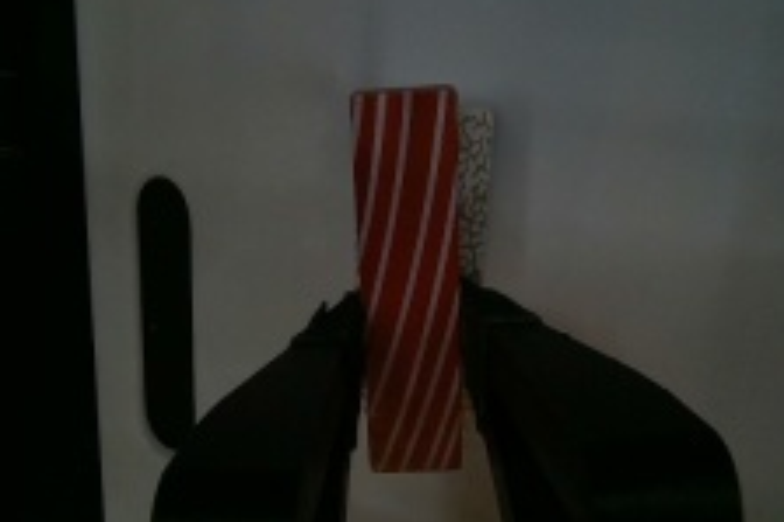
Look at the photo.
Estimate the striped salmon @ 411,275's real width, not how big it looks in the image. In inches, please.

0.9in

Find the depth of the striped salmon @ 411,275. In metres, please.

0.129m

